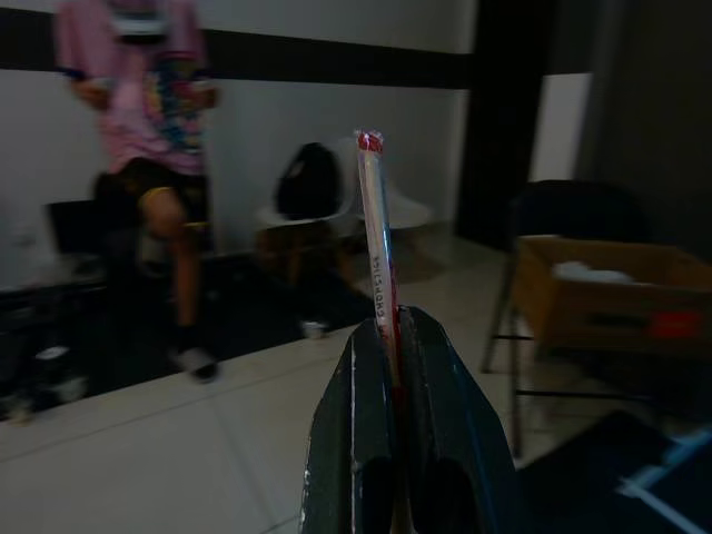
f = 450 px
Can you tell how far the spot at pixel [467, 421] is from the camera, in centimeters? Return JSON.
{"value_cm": 6.9}

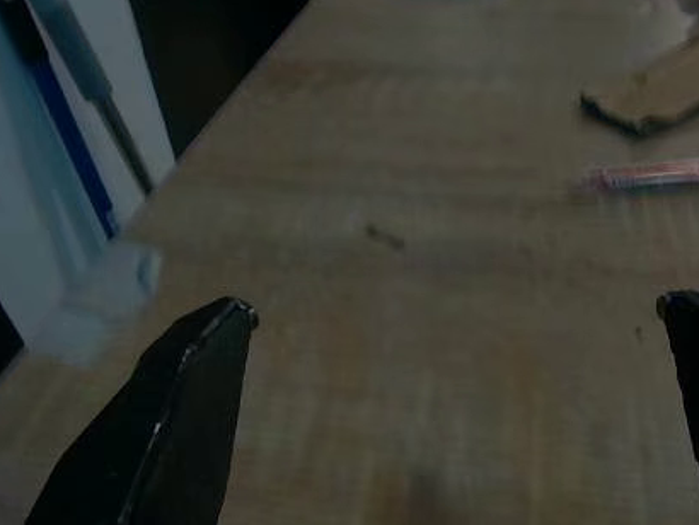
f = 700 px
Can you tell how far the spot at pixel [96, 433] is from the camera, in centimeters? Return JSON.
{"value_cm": 8.1}

